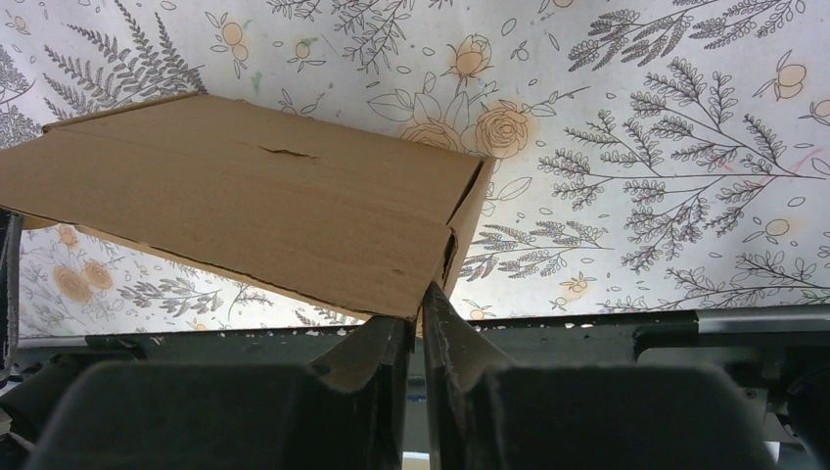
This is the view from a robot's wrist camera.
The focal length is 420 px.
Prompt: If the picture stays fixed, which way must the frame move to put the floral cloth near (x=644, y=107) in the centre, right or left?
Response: Right.

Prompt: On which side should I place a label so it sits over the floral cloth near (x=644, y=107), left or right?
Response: Right.

